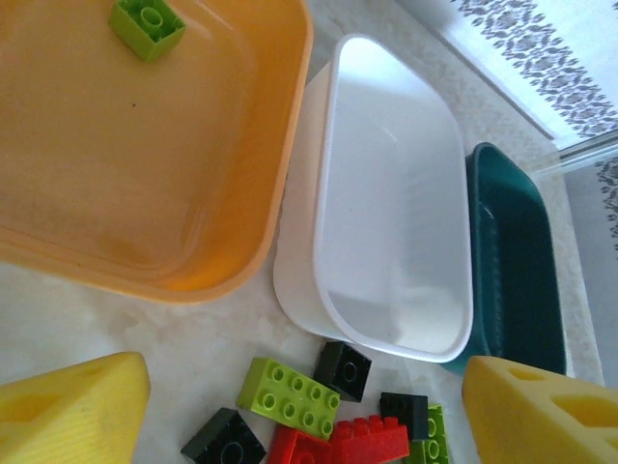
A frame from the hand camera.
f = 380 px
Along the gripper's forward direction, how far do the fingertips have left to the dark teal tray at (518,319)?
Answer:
0.27 m forward.
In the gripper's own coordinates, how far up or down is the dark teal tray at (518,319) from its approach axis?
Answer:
It's 0.20 m down.
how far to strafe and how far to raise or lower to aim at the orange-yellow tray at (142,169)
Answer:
About 0.10 m left and 0.01 m up.
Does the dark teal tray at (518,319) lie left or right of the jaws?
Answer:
Right, judging by the image.
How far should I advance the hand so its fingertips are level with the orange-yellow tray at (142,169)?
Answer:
0.15 m along the approach axis.
